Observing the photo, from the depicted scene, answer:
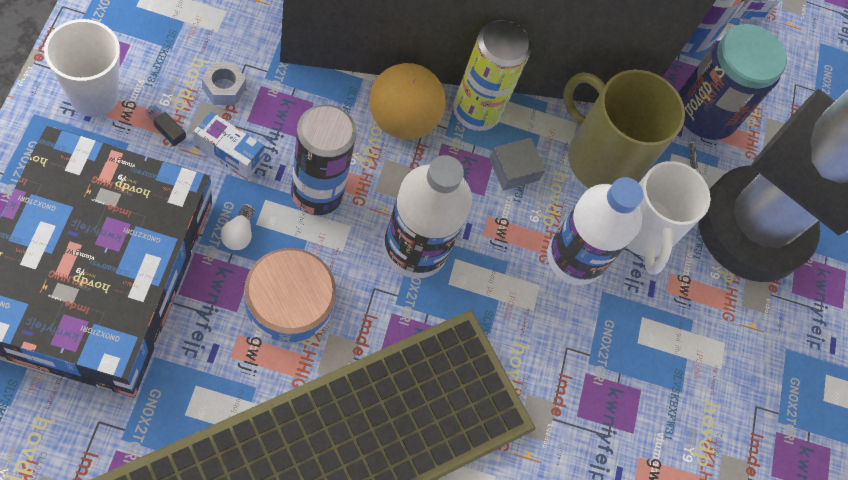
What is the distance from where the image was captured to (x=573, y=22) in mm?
988

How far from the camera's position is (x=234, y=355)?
944mm

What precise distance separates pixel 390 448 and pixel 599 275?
0.278 metres

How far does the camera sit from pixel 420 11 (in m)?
0.984

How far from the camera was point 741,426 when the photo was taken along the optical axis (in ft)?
3.276

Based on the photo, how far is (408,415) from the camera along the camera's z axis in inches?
36.65

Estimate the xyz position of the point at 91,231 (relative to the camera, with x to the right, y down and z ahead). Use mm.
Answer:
(-297, -8, 905)

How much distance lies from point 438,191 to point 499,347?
0.200 meters

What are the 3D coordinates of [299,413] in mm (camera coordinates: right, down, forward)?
(-113, 157, 915)

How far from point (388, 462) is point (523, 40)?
1.369ft

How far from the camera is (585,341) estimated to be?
100.7 centimetres

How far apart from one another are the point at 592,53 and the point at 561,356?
31.0cm

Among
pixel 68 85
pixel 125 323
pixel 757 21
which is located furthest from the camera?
pixel 757 21

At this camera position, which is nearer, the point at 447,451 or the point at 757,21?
the point at 447,451

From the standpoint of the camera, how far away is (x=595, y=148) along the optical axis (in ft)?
3.350

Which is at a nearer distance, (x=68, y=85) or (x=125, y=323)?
(x=125, y=323)

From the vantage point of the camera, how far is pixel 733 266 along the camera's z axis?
1.050 metres
